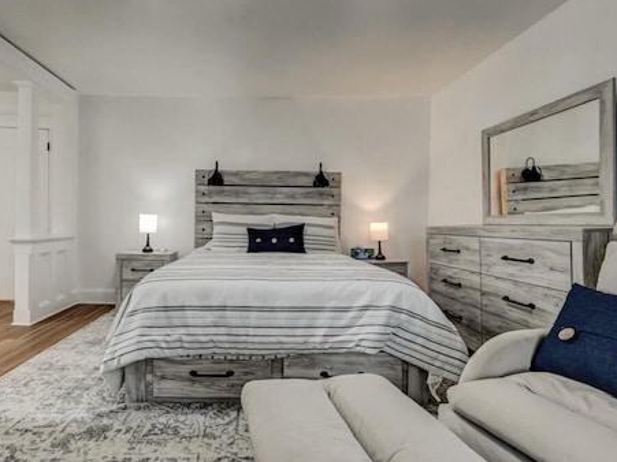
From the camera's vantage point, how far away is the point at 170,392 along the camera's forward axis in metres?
1.96

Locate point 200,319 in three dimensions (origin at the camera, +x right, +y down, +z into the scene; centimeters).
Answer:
(-57, 46, 193)

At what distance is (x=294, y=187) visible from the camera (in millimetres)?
4351

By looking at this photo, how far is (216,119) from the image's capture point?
4.26 metres

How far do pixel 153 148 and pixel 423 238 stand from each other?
10.7ft

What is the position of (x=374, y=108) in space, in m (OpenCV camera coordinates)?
(0.72, -1.41, 4.49)

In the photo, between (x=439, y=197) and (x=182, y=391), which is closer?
(x=182, y=391)

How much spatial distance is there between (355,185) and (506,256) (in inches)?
87.2

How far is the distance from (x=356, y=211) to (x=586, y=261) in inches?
104

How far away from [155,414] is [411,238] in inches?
135

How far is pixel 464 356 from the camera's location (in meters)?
2.12

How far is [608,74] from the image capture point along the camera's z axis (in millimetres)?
2433

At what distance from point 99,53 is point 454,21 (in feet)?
9.32

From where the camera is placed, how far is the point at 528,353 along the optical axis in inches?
61.6

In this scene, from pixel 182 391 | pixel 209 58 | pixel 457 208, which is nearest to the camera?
pixel 182 391

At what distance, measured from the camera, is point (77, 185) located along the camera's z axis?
406 cm

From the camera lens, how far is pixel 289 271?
2.40 metres

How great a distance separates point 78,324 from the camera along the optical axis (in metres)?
3.35

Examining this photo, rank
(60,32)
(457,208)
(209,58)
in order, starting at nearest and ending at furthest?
(60,32)
(209,58)
(457,208)

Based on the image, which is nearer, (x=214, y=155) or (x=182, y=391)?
(x=182, y=391)

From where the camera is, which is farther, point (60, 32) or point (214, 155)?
point (214, 155)

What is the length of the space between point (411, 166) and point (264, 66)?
208 cm

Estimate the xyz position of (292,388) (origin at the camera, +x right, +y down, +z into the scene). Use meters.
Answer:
(-0.06, 0.54, 1.32)
